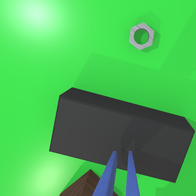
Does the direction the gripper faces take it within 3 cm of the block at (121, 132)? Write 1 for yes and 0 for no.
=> 1
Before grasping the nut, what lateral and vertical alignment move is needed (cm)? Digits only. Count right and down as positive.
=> (+1.6, -9.8)
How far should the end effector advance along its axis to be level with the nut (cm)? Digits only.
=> 3.0
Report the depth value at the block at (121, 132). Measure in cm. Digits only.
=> 15.4
